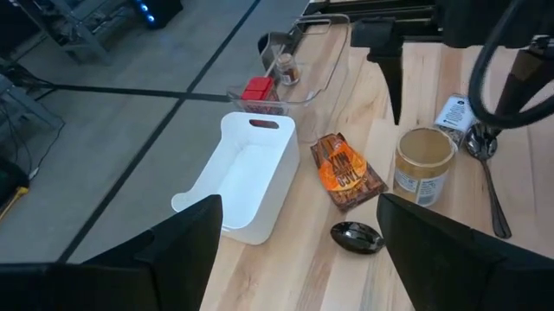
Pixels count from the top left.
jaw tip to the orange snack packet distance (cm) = 34.3
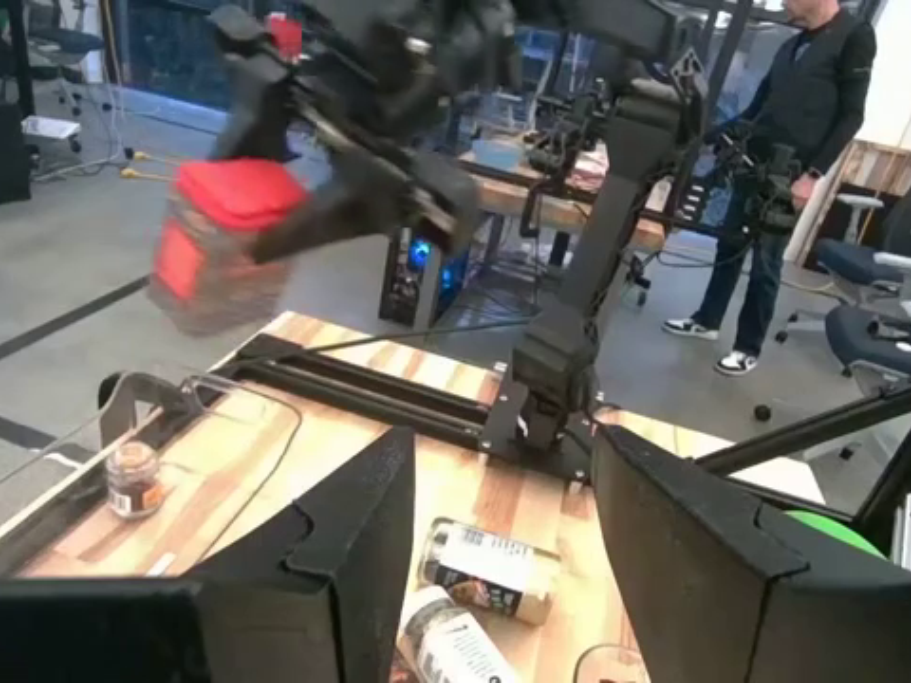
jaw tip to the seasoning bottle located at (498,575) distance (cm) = 42.1
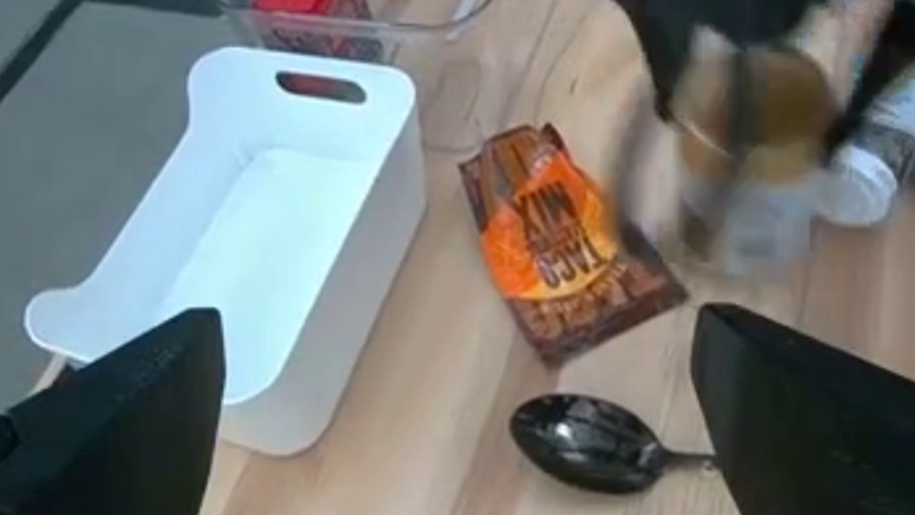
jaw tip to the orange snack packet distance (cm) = 33.9
